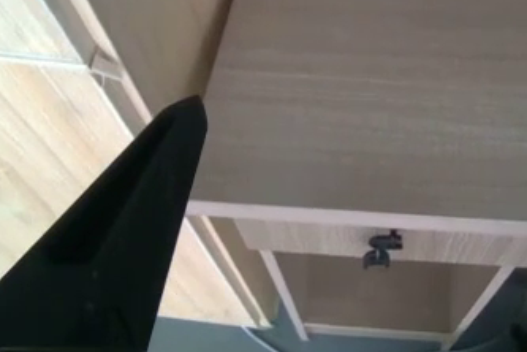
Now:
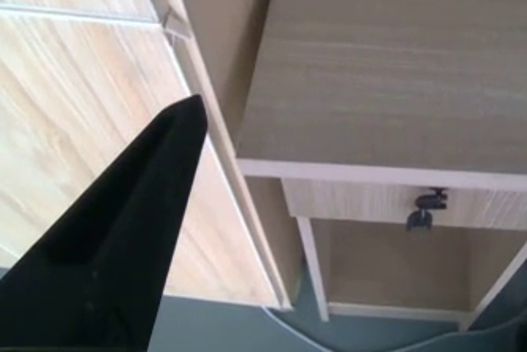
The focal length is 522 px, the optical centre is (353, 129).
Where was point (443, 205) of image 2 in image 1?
[399, 245]
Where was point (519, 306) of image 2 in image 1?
[503, 326]
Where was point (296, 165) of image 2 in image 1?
[246, 207]
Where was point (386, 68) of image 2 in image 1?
[341, 101]
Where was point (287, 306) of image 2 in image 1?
[265, 325]
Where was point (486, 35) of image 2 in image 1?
[448, 65]
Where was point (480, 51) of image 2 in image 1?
[440, 82]
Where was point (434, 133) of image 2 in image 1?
[386, 173]
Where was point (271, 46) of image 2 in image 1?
[222, 77]
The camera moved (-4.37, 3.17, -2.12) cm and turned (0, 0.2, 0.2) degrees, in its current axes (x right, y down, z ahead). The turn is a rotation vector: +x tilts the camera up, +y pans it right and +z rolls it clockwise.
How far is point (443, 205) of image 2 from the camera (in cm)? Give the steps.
In image 1: (399, 245)
Lens distortion: small
Without the rotation = (399, 245) rotated by (0, -0.2, -0.2) degrees = (398, 245)
Shift in x = 398 - 443 = -45 px
Pixels from centre = 398 - 353 = 45 px
Depth = (focal length * move right - pixels from centre * move ahead) / shift = (522 * (-4.37) - 45 * (-2.12)) / (-45) = (-2281.14 - (-95.4)) / (-45) = -2185.74 / (-45) = 48.6 cm
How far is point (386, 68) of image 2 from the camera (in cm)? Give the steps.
In image 1: (341, 101)
Lens distortion: small
Without the rotation = (341, 101) rotated by (0, -0.2, -0.2) degrees = (339, 101)
Shift in x = 339 - 386 = -47 px
Pixels from centre = 339 - 353 = -14 px
Depth = (focal length * move right - pixels from centre * move ahead) / shift = (522 * (-4.37) - (-14) * (-2.12)) / (-47) = (-2281.14 - 29.68) / (-47) = -2310.82 / (-47) = 49.2 cm
